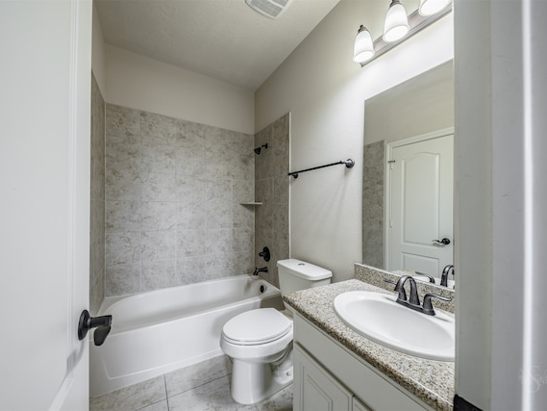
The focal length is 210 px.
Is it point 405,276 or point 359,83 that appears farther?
point 359,83

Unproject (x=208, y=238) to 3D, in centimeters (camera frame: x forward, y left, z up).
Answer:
(220, 71, -35)

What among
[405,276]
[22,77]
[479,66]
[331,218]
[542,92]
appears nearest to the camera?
[542,92]

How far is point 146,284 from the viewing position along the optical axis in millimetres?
1876

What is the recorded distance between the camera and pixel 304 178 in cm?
170

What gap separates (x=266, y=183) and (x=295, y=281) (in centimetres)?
109

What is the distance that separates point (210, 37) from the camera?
65.2 inches

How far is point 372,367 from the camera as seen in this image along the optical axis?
2.05 ft

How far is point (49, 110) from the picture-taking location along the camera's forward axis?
38 centimetres

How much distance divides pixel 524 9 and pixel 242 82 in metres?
2.44

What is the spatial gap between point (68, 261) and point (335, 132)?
1458mm

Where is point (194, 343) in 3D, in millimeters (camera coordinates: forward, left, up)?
(1581, 617, -1062)

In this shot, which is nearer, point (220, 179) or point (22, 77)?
point (22, 77)

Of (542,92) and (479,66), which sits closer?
(542,92)

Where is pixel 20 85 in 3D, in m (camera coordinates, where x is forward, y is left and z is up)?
(0.32, 0.41, 0.19)

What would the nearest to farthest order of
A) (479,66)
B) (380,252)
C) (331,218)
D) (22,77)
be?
1. (479,66)
2. (22,77)
3. (380,252)
4. (331,218)

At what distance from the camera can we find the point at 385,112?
1135mm

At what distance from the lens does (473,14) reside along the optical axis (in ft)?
0.85

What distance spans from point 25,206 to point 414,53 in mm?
1463

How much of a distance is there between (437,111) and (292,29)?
4.22 ft

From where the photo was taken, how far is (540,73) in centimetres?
21

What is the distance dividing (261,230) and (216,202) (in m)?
0.58

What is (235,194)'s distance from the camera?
236cm
